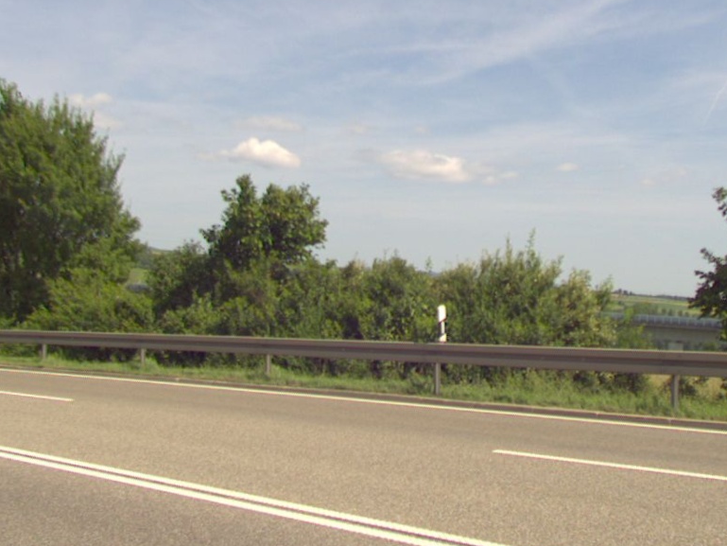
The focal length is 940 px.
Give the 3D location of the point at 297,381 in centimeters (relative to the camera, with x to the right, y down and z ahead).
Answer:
(-121, 194, 1727)

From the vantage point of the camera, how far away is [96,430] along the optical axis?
11447 mm

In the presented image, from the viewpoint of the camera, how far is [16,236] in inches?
1151

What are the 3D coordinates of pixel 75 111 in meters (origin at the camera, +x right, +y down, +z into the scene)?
(-9.37, -5.11, 31.04)

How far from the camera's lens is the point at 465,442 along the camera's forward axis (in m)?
10.2

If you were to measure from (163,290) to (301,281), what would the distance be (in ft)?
13.7

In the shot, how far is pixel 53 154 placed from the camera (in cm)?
2873

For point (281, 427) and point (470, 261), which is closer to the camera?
point (281, 427)

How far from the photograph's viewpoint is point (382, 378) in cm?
1771

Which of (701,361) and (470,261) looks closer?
(701,361)

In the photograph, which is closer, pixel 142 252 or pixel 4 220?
pixel 4 220

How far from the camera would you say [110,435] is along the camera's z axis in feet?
36.0

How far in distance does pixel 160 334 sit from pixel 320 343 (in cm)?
778

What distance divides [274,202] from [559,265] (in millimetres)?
8522

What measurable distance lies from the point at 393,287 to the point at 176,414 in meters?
7.31

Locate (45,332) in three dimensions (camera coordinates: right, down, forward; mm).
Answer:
(-8984, 1634, 26964)

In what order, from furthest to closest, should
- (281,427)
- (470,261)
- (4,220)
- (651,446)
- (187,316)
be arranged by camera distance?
(4,220), (187,316), (470,261), (281,427), (651,446)

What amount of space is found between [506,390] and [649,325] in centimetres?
315

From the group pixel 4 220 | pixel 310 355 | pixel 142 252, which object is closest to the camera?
pixel 310 355

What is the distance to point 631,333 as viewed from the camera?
1710cm

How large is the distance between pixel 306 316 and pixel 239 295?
3.07 m

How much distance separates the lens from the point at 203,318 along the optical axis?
71.6 feet

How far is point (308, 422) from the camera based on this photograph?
40.1 feet
